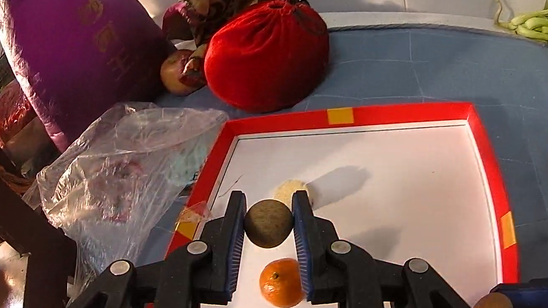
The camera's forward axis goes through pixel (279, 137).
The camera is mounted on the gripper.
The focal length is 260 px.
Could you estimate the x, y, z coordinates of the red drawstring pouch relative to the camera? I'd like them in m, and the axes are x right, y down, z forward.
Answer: (0.001, -0.080, 0.278)
